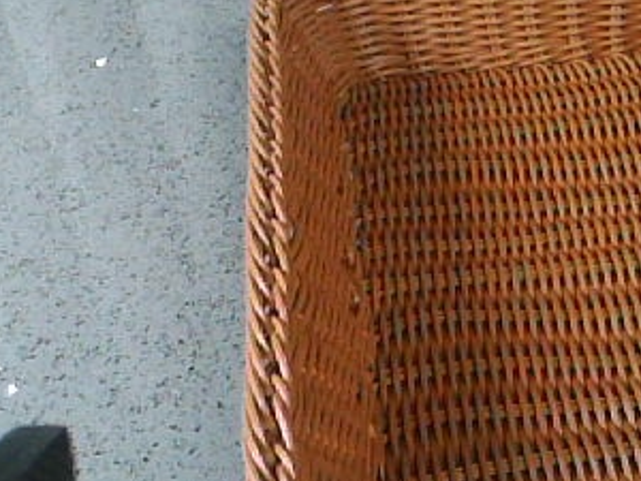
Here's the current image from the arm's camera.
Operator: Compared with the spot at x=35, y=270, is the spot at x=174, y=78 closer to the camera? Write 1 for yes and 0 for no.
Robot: 0
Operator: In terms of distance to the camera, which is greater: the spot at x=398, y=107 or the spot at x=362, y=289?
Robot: the spot at x=398, y=107
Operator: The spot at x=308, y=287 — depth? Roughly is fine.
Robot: 37 centimetres
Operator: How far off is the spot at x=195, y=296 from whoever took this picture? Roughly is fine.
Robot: 44 centimetres
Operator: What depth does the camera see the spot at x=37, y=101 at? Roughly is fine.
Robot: 54 centimetres
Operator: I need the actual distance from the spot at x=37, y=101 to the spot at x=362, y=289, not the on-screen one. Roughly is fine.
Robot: 22 centimetres
